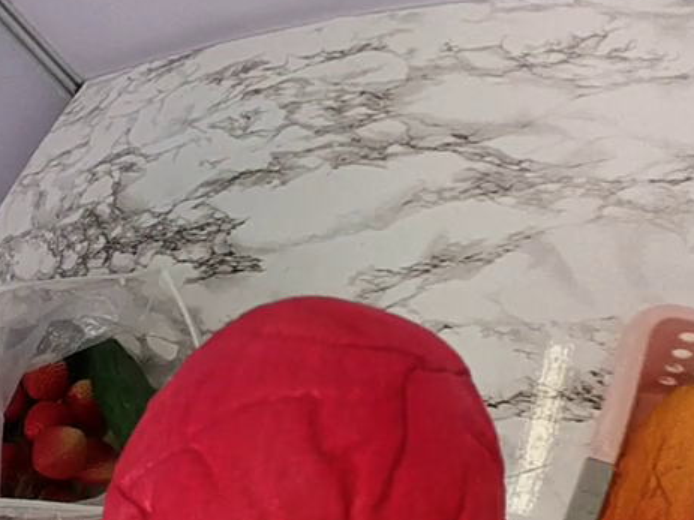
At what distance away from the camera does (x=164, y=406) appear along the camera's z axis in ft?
0.230

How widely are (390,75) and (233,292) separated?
0.237 m

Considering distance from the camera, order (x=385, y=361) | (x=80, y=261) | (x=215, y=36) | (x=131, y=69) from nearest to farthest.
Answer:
1. (x=385, y=361)
2. (x=80, y=261)
3. (x=215, y=36)
4. (x=131, y=69)

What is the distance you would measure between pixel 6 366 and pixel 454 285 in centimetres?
28.0

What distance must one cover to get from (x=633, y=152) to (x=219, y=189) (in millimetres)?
340

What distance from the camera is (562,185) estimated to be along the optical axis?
320 millimetres

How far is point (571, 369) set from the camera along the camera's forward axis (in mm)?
258

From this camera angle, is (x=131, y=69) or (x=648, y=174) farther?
(x=131, y=69)

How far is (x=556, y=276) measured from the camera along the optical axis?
0.290 m

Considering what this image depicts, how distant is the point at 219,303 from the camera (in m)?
0.379

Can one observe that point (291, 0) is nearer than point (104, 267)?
No

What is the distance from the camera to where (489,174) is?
0.348m

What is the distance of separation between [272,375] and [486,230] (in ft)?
0.912

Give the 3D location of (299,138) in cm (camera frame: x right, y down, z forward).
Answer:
(-4.1, -10.7, 44.6)

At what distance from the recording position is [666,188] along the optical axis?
28.8 cm

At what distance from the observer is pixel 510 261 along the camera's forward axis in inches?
12.08

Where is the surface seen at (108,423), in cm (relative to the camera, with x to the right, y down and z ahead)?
(-15.9, 11.1, 31.1)

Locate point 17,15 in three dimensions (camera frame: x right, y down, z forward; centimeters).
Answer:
(-55.5, -42.7, 69.1)

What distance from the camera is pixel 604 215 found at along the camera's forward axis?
0.297 metres

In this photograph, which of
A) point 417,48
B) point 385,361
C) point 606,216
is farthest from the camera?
point 417,48

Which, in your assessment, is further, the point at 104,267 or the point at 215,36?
the point at 215,36

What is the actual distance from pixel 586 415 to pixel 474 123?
0.229 meters

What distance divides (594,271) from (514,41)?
235 millimetres
